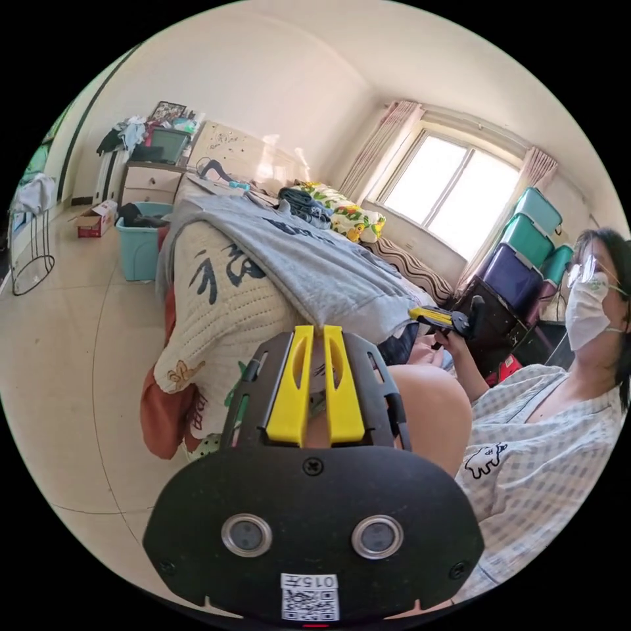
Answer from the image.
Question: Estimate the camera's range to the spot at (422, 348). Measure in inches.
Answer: 37.4

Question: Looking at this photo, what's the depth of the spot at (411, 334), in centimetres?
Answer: 44.9

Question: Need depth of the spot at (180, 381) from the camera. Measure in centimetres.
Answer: 20.5

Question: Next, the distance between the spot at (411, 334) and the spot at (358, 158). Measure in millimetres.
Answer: 3154

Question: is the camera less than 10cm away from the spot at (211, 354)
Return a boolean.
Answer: False

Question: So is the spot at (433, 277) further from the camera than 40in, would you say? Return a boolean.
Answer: True

